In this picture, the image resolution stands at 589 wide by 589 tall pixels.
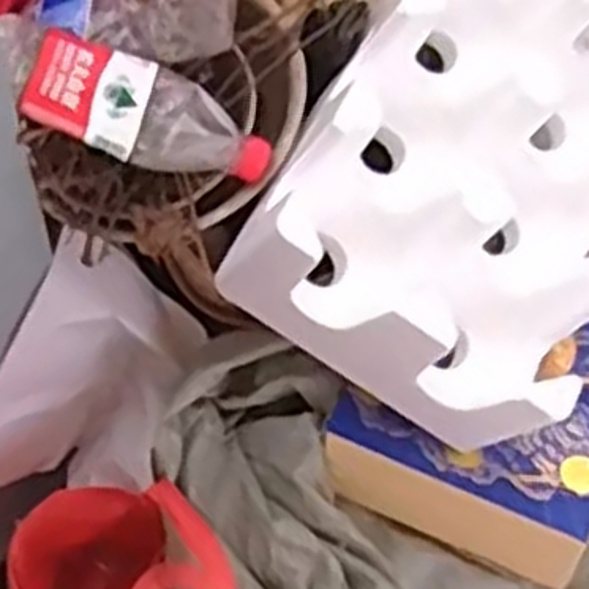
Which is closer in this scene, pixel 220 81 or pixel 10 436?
pixel 220 81

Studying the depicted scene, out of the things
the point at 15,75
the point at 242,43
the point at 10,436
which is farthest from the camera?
the point at 10,436

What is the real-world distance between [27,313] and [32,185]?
0.129 meters

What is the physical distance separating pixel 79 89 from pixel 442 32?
327mm

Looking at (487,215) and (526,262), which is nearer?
(487,215)

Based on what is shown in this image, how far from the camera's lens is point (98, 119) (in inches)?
31.76

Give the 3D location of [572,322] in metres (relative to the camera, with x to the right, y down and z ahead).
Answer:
(0.196, 0.020, 0.852)

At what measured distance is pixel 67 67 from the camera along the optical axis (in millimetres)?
815

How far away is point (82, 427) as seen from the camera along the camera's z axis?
1.077 m

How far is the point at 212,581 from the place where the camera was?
0.878m

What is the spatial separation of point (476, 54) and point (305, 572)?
445 mm

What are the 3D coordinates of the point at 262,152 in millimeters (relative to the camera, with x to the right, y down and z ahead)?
(-24, -104, 858)

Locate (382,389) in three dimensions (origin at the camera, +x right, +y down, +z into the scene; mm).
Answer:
(61, 67, 827)

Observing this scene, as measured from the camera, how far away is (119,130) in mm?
814

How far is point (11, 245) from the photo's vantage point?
0.880 m

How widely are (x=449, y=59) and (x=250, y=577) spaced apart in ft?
1.493

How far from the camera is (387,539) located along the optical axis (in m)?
0.967

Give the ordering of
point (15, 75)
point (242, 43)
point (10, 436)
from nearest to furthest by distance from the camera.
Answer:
1. point (15, 75)
2. point (242, 43)
3. point (10, 436)

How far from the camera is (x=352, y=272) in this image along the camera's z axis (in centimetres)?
88.2

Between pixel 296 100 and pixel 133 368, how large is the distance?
1.026ft

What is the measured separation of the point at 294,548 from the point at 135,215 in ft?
0.959

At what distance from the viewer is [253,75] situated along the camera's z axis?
0.900m

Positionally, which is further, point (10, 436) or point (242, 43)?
point (10, 436)
